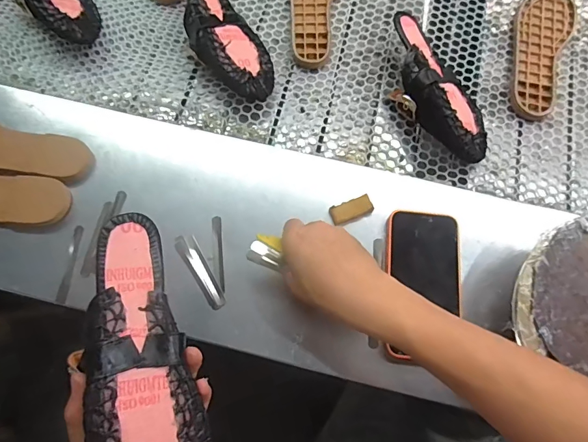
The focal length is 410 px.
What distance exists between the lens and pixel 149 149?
1.685 feet

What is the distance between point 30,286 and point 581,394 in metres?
0.516

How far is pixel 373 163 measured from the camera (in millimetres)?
531

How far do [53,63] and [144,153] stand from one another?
204mm

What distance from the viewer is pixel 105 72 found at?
56.2 cm

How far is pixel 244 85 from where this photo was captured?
0.513 m

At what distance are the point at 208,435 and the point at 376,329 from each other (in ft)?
0.494

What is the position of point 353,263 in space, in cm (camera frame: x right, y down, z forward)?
(5.1, 3.7, 35.2)

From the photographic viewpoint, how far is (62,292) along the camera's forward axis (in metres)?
0.449

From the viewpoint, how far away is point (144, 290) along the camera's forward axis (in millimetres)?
322

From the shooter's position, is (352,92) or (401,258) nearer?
(401,258)

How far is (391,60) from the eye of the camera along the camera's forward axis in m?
0.565

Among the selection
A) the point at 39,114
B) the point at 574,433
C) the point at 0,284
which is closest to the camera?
the point at 574,433

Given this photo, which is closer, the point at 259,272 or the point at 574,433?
the point at 574,433

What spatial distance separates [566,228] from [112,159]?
0.515 m

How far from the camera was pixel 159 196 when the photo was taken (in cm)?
49.0

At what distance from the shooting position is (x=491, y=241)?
0.475m

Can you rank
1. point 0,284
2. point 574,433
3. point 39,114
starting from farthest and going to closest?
1. point 39,114
2. point 0,284
3. point 574,433

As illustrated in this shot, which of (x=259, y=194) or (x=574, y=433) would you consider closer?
(x=574, y=433)

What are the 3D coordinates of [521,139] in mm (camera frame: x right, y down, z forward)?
(307, -110, 546)

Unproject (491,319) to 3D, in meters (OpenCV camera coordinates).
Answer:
(0.219, 0.110, 0.454)

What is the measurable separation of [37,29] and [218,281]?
45.5 centimetres

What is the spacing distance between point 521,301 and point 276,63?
42.9 centimetres
